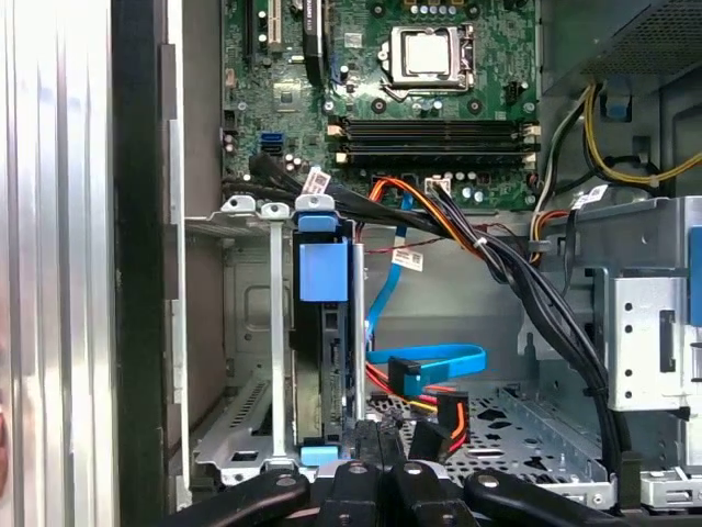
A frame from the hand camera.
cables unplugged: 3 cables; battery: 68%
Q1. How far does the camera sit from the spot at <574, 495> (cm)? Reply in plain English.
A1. The spot at <574, 495> sits about 18.9 cm away.

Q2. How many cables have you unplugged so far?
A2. I have unplugged 3 cables so far.

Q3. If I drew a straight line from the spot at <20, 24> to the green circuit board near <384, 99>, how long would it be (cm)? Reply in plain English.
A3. Approximately 29.8 cm.

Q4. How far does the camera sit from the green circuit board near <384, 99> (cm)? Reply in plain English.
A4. Maybe 33.4 cm.

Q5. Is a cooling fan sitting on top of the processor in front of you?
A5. No, there is no fan on top of the processor.

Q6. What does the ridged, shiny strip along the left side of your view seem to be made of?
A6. Silvery metal, possibly aluminium.

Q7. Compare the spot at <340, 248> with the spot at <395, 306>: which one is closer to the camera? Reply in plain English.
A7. Should be the spot at <340, 248>.

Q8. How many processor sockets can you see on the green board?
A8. I can see one processor socket.

